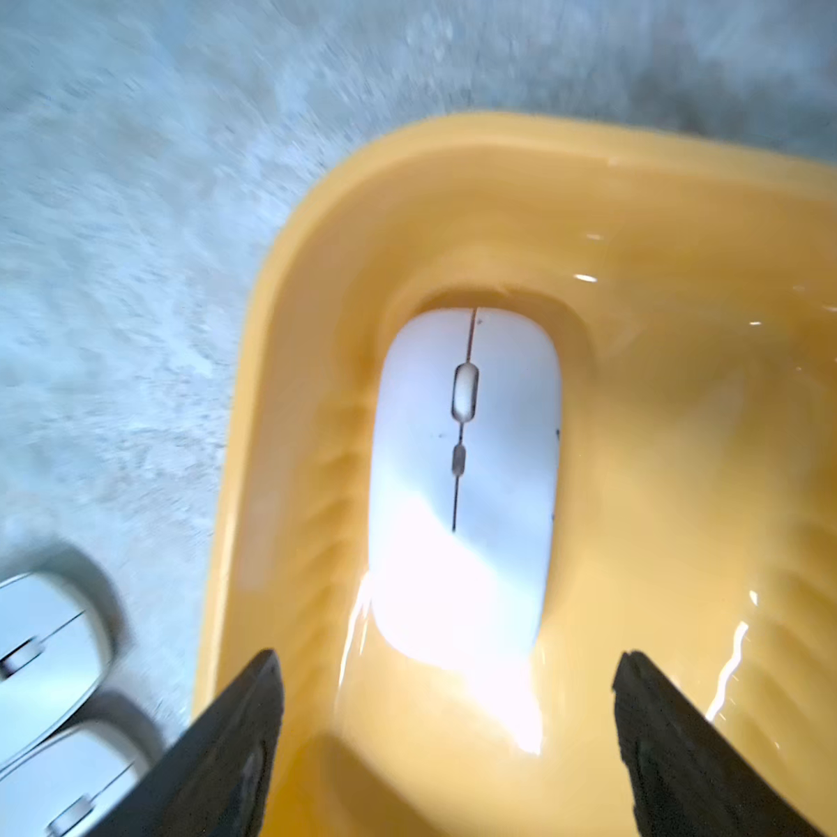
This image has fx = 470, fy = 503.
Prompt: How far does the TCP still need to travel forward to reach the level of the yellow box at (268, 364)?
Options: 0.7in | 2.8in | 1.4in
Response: 1.4in

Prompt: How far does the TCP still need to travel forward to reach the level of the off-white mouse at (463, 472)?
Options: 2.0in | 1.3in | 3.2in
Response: 2.0in

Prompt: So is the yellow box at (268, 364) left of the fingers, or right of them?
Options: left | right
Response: left

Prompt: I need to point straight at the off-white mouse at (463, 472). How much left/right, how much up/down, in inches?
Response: 0.3in to the right, 0.5in up.

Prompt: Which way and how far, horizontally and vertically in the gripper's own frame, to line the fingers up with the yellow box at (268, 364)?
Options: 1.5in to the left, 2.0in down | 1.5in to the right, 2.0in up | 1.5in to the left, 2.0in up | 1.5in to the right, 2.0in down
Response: 1.5in to the left, 2.0in up

